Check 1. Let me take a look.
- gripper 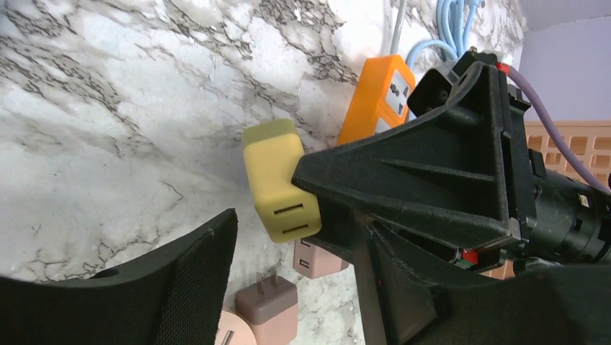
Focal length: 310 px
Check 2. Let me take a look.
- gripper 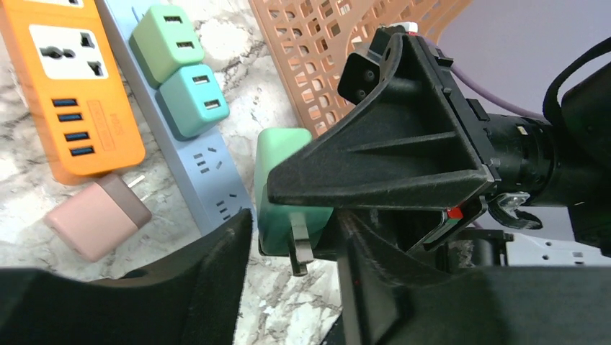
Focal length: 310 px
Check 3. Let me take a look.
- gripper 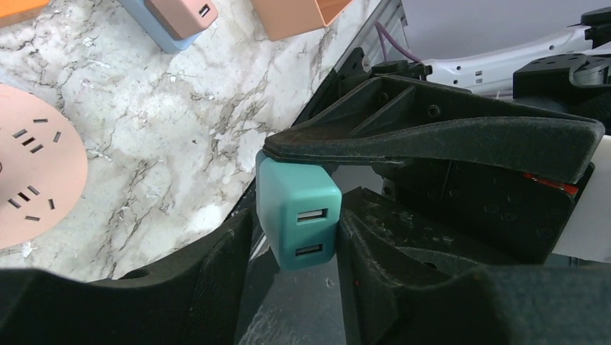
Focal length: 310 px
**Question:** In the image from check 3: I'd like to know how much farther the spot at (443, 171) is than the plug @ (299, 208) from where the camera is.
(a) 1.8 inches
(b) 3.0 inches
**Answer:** a

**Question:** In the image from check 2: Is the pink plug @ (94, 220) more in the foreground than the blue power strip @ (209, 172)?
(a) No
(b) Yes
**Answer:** b

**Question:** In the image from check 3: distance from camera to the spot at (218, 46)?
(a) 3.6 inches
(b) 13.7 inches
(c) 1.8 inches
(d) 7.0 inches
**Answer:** b

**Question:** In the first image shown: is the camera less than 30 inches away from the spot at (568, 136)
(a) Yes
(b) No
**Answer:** a

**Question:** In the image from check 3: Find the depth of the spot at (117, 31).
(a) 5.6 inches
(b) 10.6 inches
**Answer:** b

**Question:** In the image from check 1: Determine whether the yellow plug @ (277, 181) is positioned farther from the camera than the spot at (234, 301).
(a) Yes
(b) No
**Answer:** b

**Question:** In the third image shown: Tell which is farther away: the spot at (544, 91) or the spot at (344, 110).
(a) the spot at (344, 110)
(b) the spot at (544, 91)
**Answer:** b

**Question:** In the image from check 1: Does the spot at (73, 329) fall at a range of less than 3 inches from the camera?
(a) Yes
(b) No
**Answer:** a

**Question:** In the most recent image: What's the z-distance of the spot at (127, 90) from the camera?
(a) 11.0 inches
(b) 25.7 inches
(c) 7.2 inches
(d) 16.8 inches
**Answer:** a

